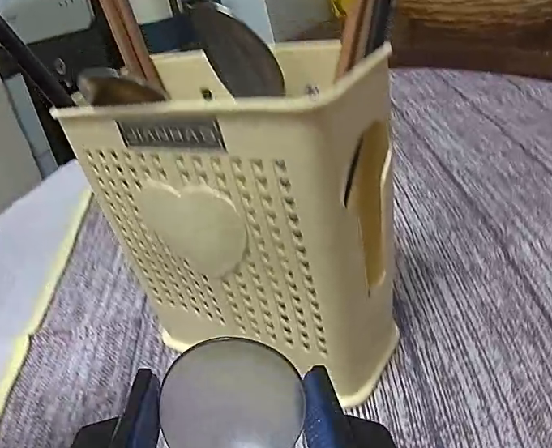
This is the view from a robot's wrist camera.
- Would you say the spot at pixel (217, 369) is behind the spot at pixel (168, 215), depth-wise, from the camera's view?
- no
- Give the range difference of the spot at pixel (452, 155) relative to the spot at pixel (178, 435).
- 308 millimetres
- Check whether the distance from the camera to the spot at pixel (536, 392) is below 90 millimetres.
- no
